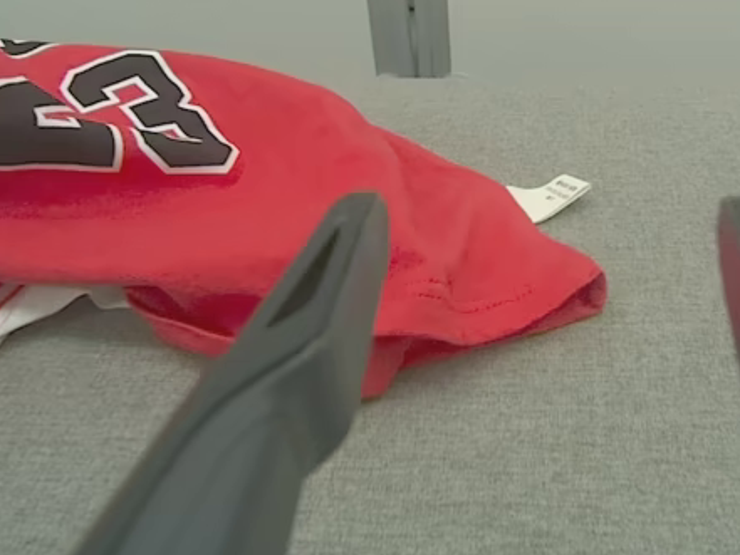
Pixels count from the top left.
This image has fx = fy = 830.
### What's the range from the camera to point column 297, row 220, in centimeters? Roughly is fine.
The depth of point column 297, row 220 is 29 centimeters.

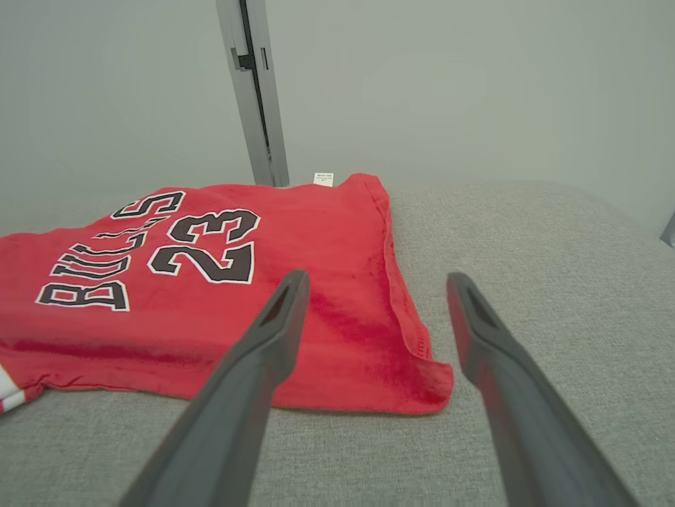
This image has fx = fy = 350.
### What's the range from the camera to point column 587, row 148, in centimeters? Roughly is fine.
The depth of point column 587, row 148 is 70 centimeters.

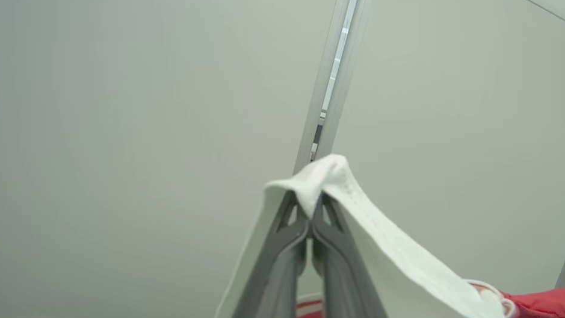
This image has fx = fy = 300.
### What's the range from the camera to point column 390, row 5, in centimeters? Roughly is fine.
The depth of point column 390, row 5 is 72 centimeters.

